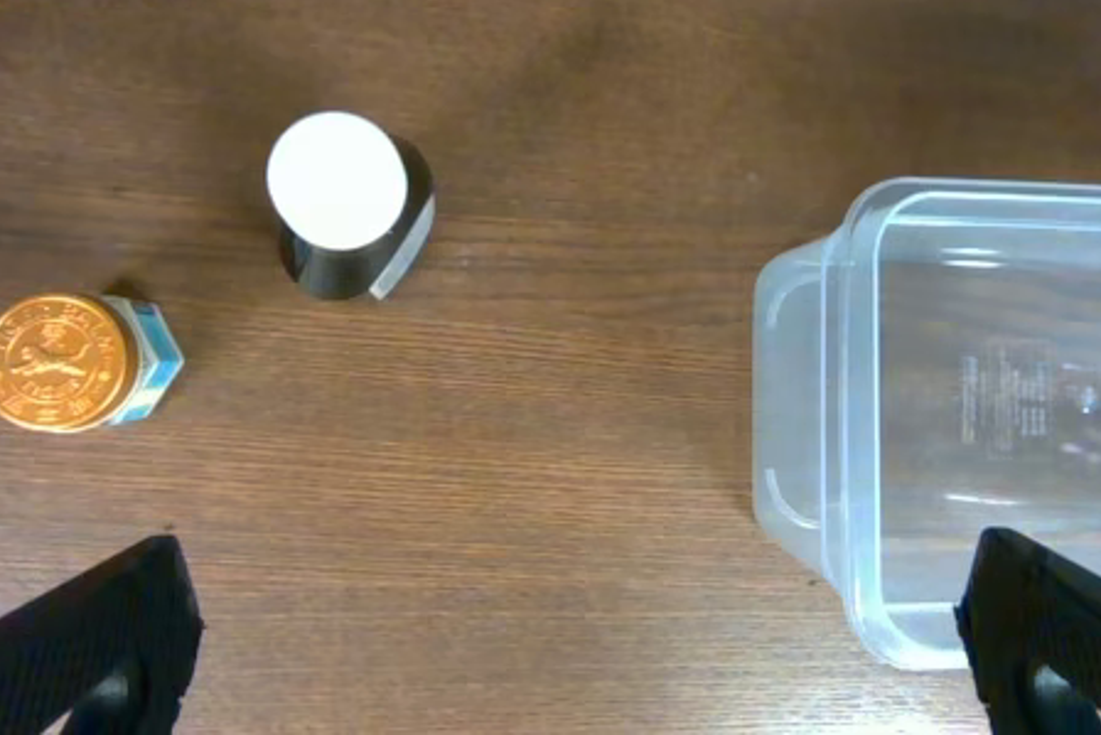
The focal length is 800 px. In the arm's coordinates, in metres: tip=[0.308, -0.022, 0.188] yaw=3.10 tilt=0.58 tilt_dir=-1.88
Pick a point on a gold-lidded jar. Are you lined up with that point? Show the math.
Gold-lidded jar: at (57, 355)
Where the gripper would land: (491, 439)
Error right in the image ~ -0.123 m
Error up in the image ~ 0.028 m
Image right, in the arm's axes = (cos(yaw), sin(yaw)) = (cos(3.10), sin(3.10)) = (-0.999, 0.042)
Image up, in the arm's axes = (-sin(yaw), cos(yaw)) = (-0.042, -0.999)
Move = error right * image right + error up * image up = -0.123 * (-0.999, 0.042) + 0.028 * (-0.042, -0.999) = (0.122, -0.033) m
New position = tip + move = (0.308, -0.022) + (0.122, -0.033) = (0.430, -0.055) m
Length of the move = sqrt(0.122**2 + (-0.033)**2) = 0.126 m
Lined up (within 0.02 m)? 0.126 >= 0.02, so no
